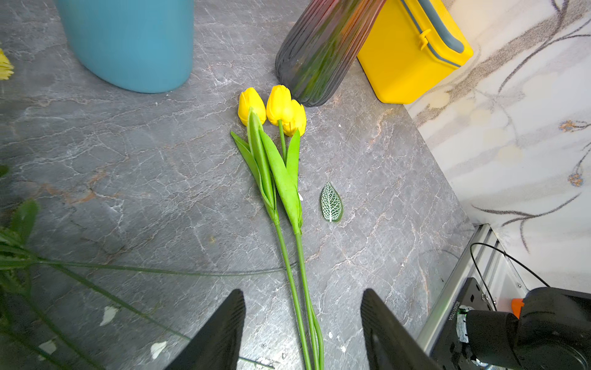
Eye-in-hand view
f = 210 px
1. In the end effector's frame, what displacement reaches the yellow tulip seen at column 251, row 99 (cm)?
left by 5.6 centimetres; up by 6.1 centimetres; forward by 19.2 centimetres
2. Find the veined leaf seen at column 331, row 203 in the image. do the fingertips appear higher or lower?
lower
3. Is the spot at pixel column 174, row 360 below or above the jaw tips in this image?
below
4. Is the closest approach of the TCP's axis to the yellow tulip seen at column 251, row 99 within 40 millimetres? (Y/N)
N
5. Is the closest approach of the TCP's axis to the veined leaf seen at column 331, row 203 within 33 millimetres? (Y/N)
N
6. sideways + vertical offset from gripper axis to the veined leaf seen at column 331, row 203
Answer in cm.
right by 4.3 centimetres; down by 6.4 centimetres
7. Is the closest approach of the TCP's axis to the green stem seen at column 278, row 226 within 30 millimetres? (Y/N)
N
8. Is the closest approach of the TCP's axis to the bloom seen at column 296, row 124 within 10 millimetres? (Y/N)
N
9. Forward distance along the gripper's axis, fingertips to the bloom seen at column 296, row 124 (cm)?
20.7 centimetres
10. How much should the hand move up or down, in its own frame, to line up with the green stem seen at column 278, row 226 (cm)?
down by 5.1 centimetres
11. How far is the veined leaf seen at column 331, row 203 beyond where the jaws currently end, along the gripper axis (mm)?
179 millimetres
